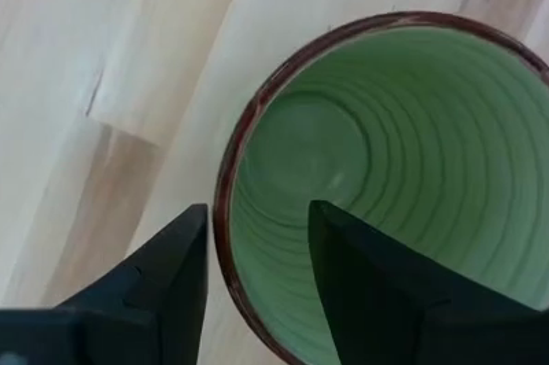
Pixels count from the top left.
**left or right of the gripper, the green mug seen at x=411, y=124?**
right

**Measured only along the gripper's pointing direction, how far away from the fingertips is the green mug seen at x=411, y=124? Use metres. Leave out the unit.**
0.048

